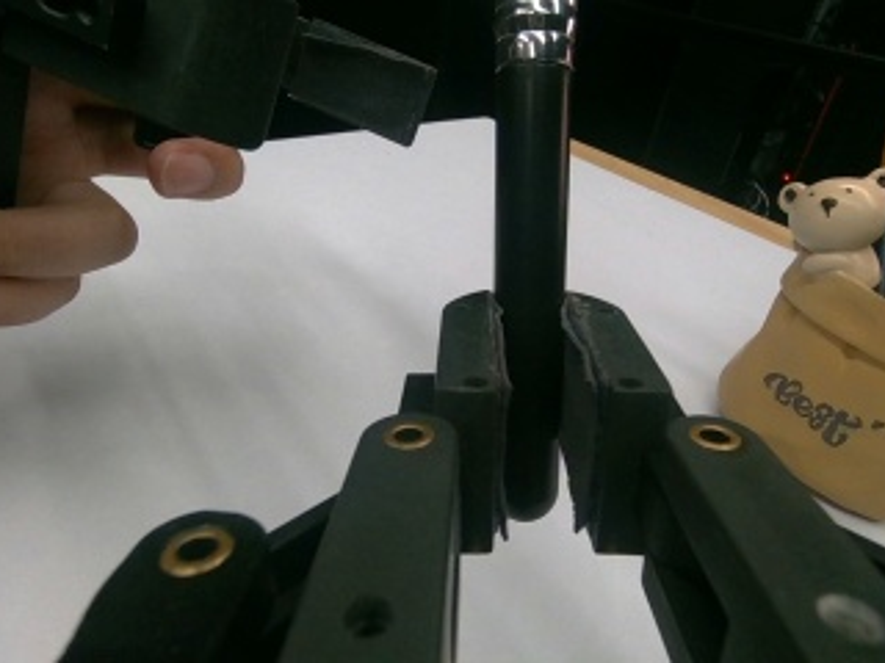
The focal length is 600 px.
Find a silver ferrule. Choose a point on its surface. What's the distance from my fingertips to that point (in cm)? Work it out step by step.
Where the fingertips would meet: at (527, 366), depth ≈ 11.2 cm
Silver ferrule: at (543, 31), depth ≈ 8.3 cm
Ahead = object depth - fingertip depth = 8.3 - 11.2 = -2.9 cm
Right of the fingertips ≈ 0.0 cm
Down from the fingertips ≈ -4.8 cm
Distance = √(ahead² + right² + down²) = √((-2.9)² + 0.0² + (-4.8)²) = 5.6 cm
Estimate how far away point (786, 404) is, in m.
0.207
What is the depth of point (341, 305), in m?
0.284
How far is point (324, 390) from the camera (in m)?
0.232
